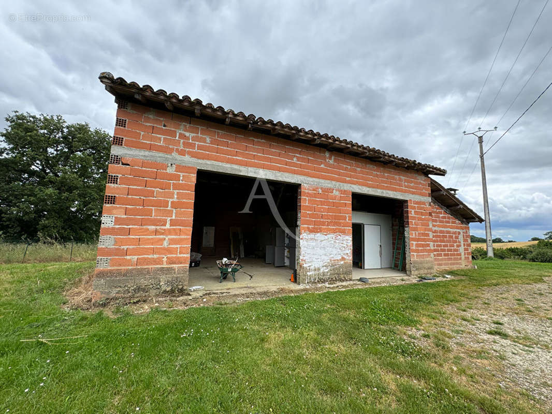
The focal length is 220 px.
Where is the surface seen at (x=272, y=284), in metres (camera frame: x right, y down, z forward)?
(-0.09, 1.97, 5.54)

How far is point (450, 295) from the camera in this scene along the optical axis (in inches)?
192

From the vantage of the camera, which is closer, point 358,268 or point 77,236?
point 358,268

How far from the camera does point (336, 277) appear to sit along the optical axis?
19.4ft

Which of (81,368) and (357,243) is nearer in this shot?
(81,368)

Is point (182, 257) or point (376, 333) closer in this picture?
point (376, 333)

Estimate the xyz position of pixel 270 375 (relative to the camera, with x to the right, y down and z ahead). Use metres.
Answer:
(-0.05, 1.55, 2.00)

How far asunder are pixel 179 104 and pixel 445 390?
17.6 ft

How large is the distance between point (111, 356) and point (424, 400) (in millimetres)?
2907

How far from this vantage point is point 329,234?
5.93 meters

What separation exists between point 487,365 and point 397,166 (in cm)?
611

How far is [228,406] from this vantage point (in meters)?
1.63

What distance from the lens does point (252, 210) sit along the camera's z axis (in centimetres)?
1284

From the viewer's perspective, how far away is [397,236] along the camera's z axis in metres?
8.52

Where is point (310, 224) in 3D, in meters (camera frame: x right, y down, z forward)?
(0.90, 0.47, 5.70)

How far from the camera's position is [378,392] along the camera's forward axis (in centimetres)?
183

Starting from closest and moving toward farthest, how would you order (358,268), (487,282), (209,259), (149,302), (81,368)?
(81,368)
(149,302)
(487,282)
(358,268)
(209,259)

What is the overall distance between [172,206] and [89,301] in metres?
2.02

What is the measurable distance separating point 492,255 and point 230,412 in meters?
22.7

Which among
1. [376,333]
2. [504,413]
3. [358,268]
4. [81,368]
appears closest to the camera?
[504,413]

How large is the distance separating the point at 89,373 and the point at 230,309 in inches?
75.5

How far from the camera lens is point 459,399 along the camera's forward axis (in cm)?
176

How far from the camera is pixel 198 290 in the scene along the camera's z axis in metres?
4.64
